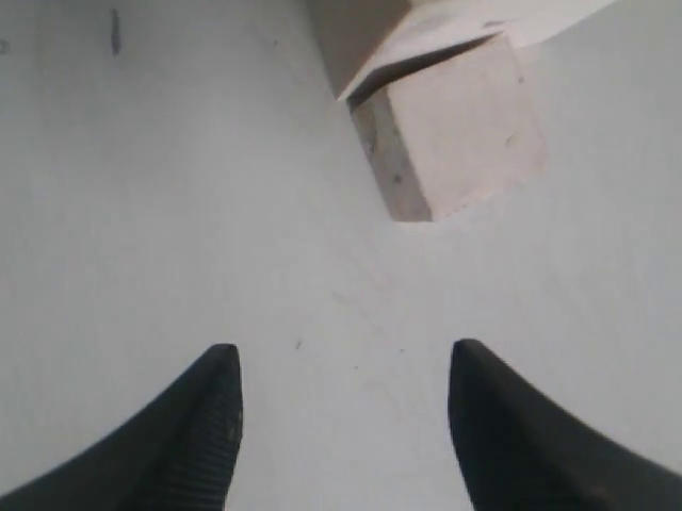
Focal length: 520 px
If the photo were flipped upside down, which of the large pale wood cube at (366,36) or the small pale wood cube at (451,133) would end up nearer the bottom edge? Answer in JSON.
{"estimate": "the large pale wood cube"}
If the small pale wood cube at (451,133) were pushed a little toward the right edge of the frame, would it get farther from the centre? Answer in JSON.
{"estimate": "yes"}
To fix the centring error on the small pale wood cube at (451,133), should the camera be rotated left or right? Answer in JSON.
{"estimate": "right"}
